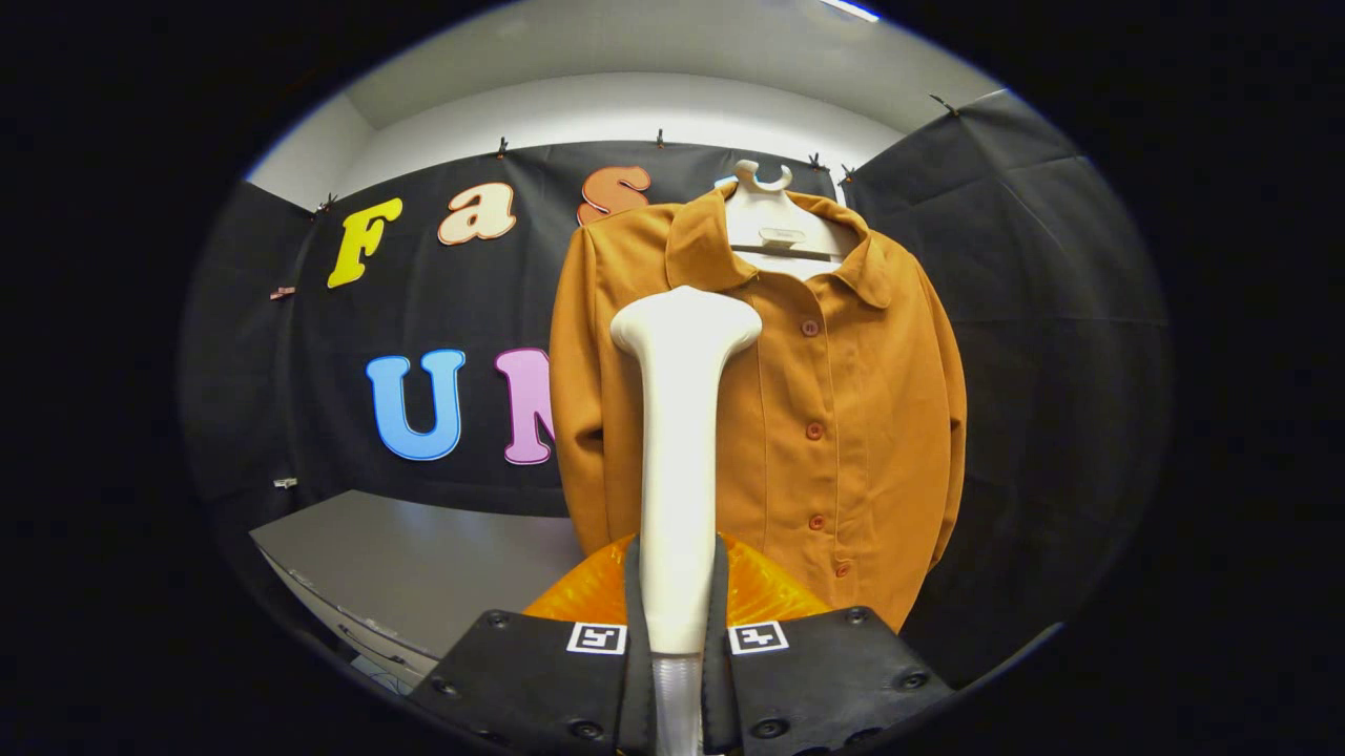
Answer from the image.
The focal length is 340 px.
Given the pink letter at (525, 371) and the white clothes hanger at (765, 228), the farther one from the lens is the pink letter.
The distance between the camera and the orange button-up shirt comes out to 0.281m.
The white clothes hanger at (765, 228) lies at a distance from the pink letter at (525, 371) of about 0.659m.
